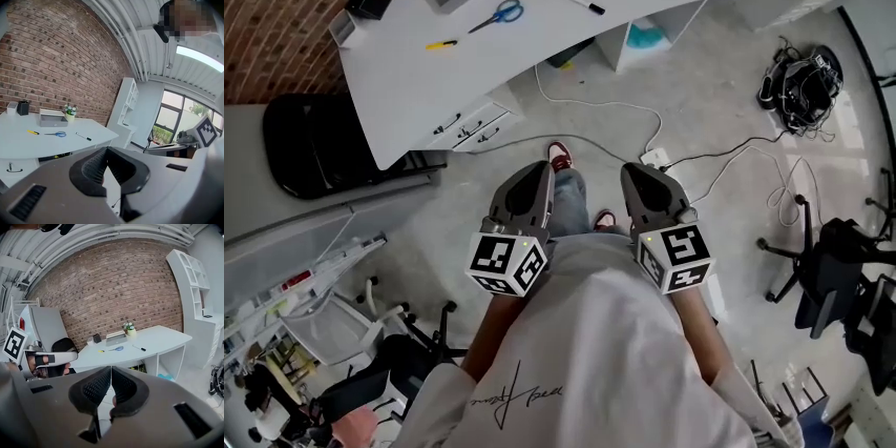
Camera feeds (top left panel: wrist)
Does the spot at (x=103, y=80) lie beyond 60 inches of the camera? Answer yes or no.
No
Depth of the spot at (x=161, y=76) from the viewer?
Around 208 centimetres
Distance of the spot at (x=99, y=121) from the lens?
Around 145 centimetres
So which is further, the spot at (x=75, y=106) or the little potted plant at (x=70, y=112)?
The spot at (x=75, y=106)
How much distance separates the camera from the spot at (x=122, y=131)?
Around 143 centimetres
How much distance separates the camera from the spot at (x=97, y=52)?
Around 84 centimetres
